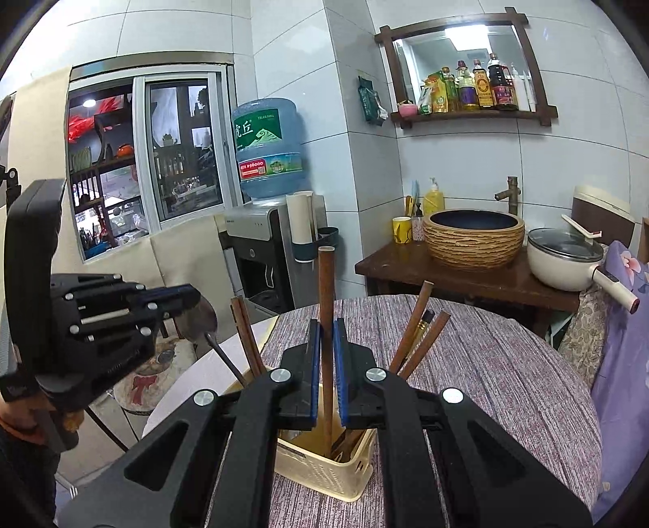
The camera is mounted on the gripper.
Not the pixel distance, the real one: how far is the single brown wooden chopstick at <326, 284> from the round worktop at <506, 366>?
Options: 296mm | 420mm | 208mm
420mm

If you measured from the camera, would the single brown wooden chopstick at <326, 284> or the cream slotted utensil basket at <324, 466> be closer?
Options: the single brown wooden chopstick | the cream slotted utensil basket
the single brown wooden chopstick

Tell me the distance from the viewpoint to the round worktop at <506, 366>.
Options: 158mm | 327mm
327mm

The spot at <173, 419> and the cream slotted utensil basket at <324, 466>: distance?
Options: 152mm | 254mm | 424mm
152mm

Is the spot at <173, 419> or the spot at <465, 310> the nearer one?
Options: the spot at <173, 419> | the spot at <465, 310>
the spot at <173, 419>

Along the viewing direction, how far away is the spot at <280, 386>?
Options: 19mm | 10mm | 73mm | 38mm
73mm

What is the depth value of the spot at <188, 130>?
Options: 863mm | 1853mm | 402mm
863mm

